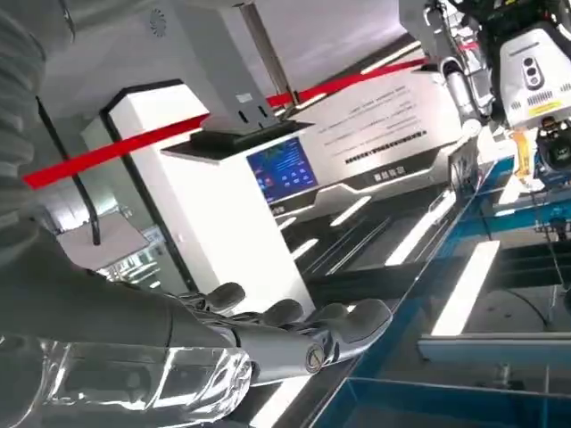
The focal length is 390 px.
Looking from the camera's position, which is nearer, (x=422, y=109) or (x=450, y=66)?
(x=450, y=66)

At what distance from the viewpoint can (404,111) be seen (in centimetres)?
644.5

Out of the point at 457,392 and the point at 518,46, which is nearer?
the point at 518,46

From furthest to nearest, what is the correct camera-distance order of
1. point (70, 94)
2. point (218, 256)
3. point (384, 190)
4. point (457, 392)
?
point (384, 190) → point (218, 256) → point (70, 94) → point (457, 392)

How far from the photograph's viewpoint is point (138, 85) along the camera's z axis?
3.194 meters

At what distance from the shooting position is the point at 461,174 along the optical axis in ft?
15.944

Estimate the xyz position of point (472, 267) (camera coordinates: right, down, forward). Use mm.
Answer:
(1538, 444, 3123)

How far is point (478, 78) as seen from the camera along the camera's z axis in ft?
5.646

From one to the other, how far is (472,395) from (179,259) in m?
2.729

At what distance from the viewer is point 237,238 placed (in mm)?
3696

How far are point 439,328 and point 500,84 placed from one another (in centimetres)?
162.5

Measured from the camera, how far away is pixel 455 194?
4771mm

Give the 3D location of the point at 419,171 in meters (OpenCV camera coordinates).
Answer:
(2.232, -0.704, 6.358)

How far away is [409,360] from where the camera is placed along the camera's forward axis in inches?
101.89

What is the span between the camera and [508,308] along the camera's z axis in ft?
9.574

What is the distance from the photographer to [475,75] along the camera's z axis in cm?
172.0

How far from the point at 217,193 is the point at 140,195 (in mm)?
759

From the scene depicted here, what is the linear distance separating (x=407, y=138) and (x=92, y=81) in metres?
5.065

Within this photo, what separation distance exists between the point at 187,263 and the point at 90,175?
139.2 cm

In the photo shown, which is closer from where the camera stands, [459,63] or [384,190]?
[459,63]

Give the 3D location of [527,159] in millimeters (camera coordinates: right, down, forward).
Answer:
(1076, -244, 1680)

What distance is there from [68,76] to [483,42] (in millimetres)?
2484

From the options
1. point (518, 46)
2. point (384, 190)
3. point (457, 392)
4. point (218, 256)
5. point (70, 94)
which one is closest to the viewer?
point (518, 46)
